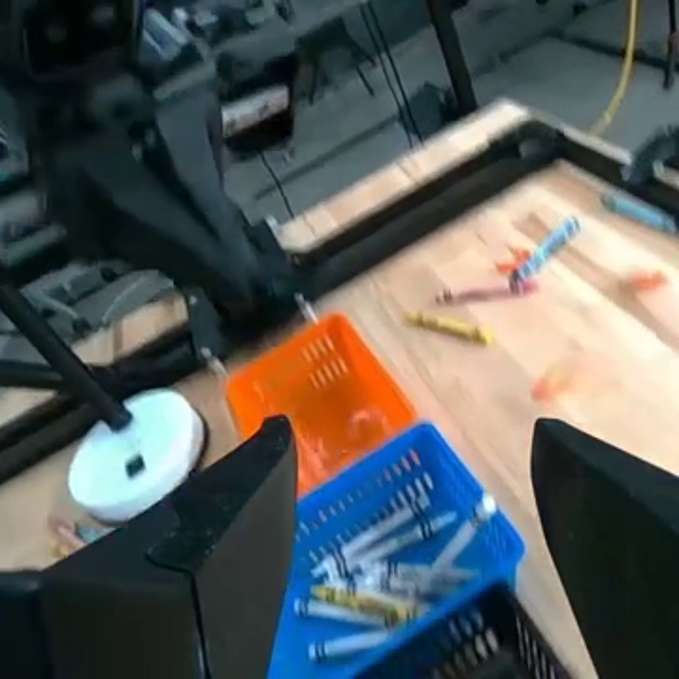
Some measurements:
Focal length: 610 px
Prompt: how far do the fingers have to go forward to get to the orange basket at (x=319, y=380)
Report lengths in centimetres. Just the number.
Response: 39.2

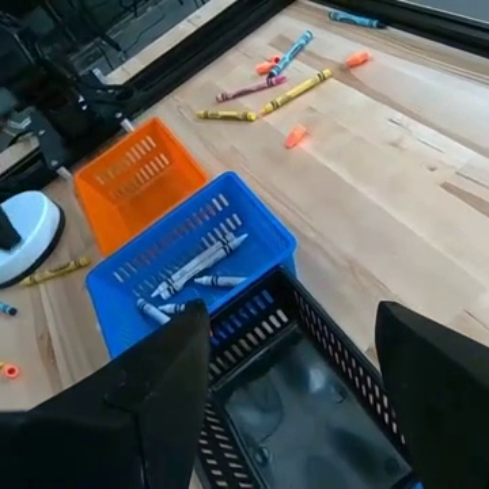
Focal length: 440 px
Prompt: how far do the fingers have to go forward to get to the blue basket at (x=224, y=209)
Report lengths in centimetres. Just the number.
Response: 27.9

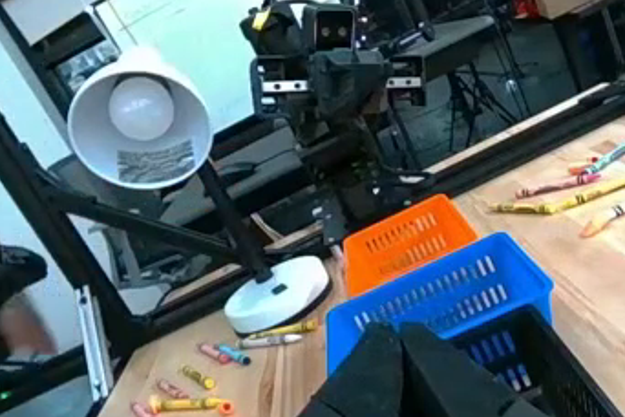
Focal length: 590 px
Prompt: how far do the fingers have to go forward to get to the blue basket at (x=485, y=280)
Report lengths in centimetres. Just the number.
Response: 33.0

